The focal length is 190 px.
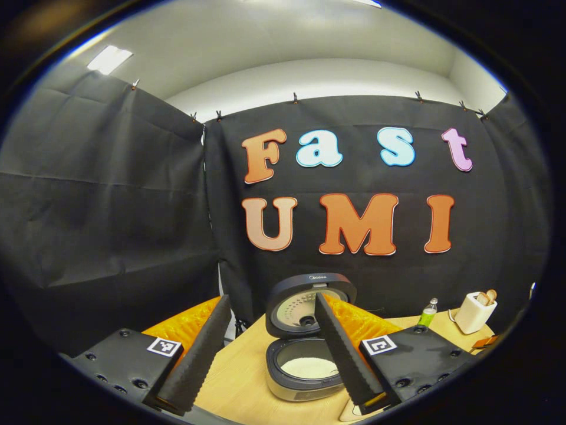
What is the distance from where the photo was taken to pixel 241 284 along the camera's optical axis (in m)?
1.131

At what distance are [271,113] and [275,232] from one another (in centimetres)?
80.5

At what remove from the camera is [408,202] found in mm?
745

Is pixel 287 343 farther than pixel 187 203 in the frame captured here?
No

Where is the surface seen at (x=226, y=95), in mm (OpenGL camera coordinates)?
(-413, 1021, -1132)

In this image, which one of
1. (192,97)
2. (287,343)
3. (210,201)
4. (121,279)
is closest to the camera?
(287,343)

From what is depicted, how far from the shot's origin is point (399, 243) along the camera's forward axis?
2.471ft

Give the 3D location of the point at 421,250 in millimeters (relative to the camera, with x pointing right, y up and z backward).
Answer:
(669, -201, -710)

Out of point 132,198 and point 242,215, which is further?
point 242,215

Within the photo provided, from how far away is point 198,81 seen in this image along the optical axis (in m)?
1.355

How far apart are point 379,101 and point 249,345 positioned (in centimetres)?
151.2

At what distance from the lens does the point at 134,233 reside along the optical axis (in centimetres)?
60.1

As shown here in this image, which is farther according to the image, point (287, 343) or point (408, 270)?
point (408, 270)

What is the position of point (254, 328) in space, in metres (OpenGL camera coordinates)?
(-0.122, -0.622, -0.727)

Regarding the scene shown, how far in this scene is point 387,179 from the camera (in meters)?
0.784

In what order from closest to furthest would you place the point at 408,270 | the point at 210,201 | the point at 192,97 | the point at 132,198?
1. the point at 132,198
2. the point at 408,270
3. the point at 210,201
4. the point at 192,97

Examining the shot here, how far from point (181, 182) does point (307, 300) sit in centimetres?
91.2

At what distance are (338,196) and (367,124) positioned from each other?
47.2cm

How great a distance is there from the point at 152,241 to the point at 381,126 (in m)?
1.288

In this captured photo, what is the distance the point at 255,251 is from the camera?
1.047 meters

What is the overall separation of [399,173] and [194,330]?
962mm

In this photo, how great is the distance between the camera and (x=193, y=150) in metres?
1.038

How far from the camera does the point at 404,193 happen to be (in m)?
0.753
